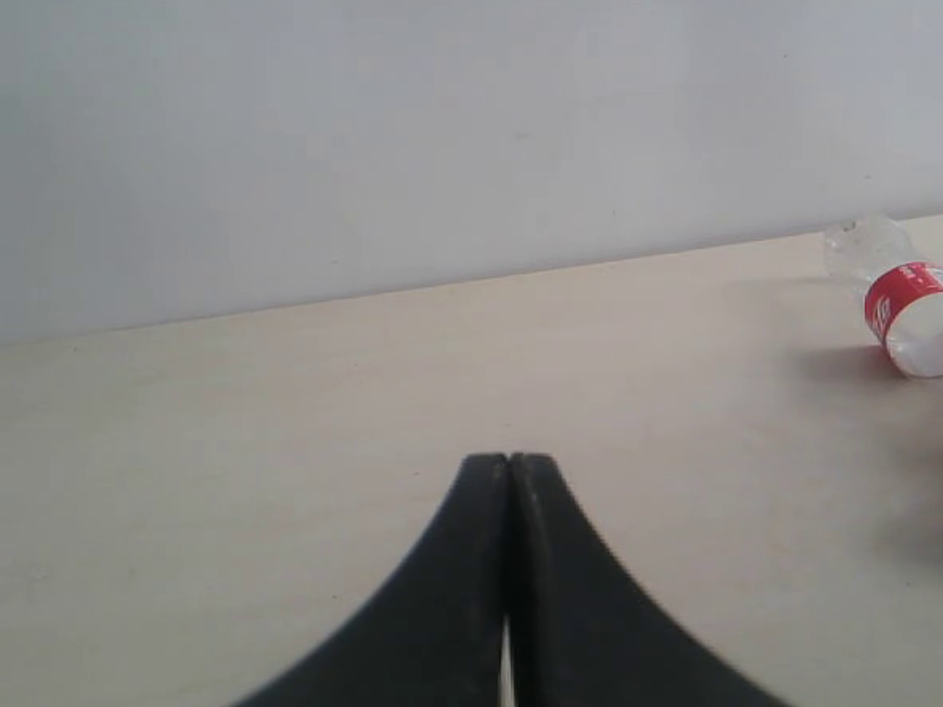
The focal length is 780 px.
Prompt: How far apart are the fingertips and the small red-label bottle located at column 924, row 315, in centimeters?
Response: 44.4 centimeters.

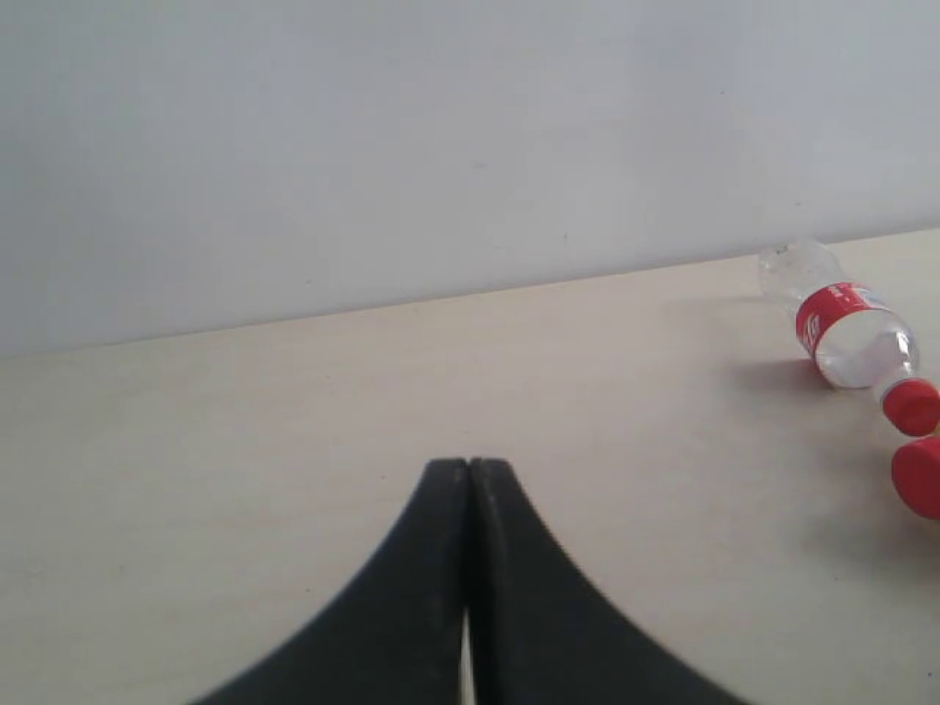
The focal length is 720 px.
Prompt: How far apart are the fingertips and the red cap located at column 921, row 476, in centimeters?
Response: 34.9 centimeters.

